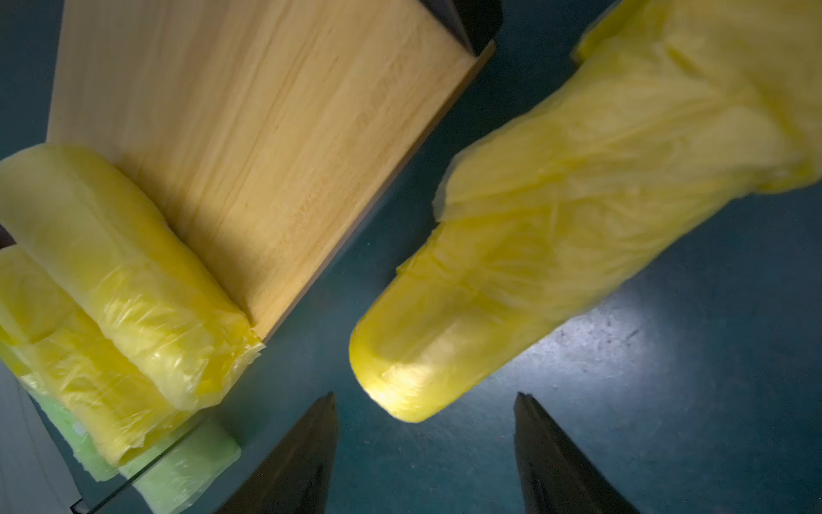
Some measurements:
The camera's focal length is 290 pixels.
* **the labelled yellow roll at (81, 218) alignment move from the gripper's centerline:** left: 16 cm, up: 4 cm
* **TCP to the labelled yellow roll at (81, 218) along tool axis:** 7 cm
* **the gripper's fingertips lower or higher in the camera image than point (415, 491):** higher
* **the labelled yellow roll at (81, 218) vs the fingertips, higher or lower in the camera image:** higher
